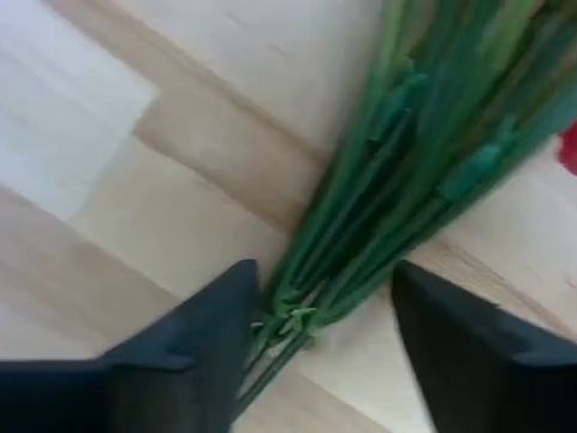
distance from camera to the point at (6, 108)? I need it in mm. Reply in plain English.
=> The point at (6, 108) lies at roughly 93mm from the camera.
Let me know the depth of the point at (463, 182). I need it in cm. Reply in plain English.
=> In camera coordinates, the point at (463, 182) has a depth of 7.8cm.
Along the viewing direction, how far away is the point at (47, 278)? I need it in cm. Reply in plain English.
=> Seen from the camera, the point at (47, 278) lies at a depth of 10.1cm.
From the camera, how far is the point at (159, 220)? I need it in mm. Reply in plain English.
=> The depth of the point at (159, 220) is 100mm.
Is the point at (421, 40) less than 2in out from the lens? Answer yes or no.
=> no
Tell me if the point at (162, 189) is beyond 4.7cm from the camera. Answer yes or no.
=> yes
